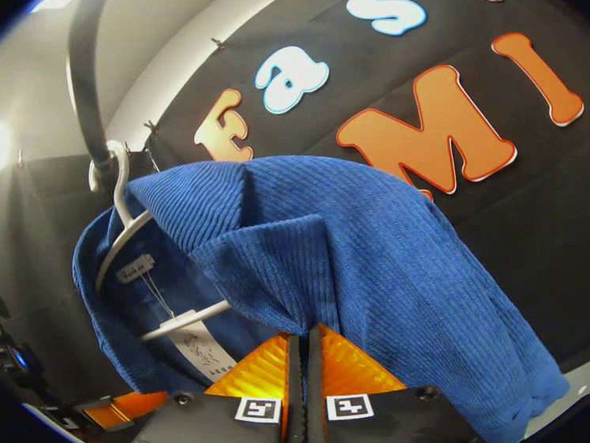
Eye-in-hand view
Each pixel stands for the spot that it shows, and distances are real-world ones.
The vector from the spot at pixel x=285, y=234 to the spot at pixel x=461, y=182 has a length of 55 centimetres.
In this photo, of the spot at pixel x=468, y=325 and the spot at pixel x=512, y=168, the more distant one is the spot at pixel x=512, y=168.
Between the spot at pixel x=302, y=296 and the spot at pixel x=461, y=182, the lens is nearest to the spot at pixel x=302, y=296.
